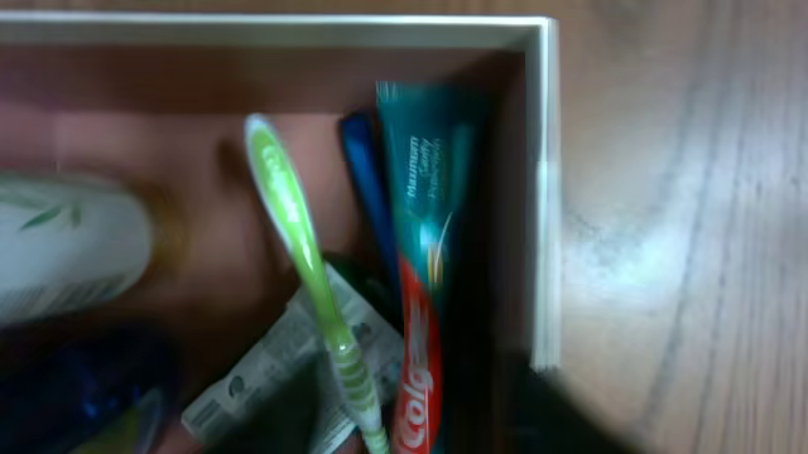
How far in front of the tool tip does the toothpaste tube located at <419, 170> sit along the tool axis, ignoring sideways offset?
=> 6.0 centimeters.
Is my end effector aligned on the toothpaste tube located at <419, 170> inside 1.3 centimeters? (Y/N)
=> N.
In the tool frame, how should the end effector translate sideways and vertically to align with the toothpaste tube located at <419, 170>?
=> Right 0.5 centimeters, up 2.9 centimeters.
